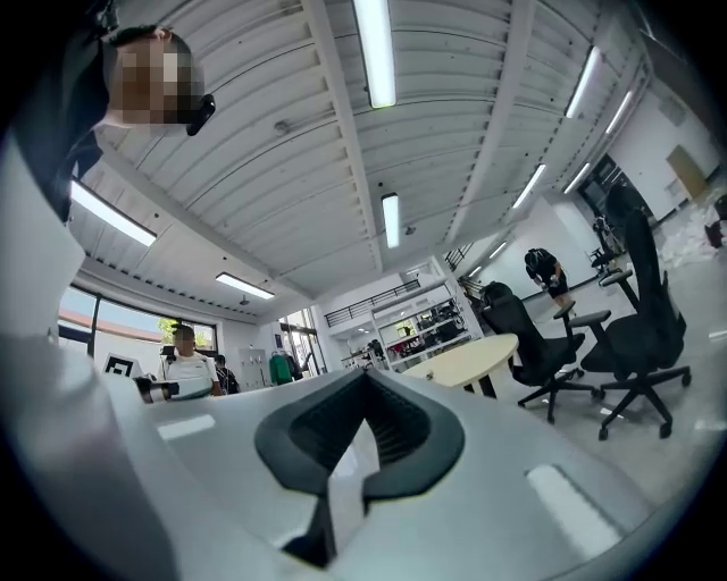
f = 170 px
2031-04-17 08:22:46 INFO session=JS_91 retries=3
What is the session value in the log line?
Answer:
The session value is JS_91.
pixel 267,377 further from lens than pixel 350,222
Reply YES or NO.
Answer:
YES
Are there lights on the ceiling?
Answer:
Yes, several long lights are on the ceiling.
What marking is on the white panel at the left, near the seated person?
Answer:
It has a black and white square marker on it.
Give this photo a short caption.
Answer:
Fisheye view of a bright workspace
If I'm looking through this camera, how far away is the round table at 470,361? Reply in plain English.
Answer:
3.0 feet, roughly.
